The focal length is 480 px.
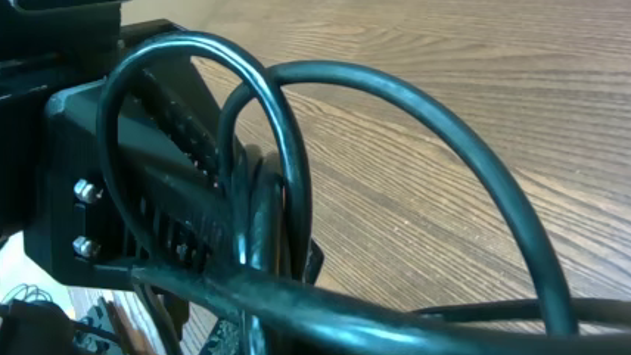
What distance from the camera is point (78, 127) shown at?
112 mm

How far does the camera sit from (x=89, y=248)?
0.133m

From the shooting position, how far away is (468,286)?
36.9cm

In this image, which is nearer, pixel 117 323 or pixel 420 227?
pixel 420 227

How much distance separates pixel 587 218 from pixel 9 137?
35.7 centimetres

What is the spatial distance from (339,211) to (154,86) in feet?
1.186

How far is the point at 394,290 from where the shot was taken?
15.81 inches

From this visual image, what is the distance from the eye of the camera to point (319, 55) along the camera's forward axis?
26.13 inches

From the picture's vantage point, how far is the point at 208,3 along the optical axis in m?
0.981

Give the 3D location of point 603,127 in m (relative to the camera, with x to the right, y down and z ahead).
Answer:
(0.220, -0.039, 0.378)

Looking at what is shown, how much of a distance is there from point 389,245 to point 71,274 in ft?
1.050

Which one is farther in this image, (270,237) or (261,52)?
(261,52)

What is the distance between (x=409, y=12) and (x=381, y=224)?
0.987 feet

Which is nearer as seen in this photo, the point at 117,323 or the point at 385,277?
the point at 385,277

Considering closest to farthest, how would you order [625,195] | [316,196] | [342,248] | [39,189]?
[39,189] < [625,195] < [342,248] < [316,196]

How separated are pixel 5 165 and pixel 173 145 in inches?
1.70

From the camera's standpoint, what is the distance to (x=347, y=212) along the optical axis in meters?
0.475

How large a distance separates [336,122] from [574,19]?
25.5 centimetres

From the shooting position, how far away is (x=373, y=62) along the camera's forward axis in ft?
1.918

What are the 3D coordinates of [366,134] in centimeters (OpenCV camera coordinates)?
(5.4, -4.7, 52.0)

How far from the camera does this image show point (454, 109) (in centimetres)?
47.0

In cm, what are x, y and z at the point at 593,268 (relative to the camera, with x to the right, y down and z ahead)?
(18.2, 5.9, 33.0)

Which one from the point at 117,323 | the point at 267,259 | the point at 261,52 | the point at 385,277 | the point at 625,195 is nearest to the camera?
the point at 267,259
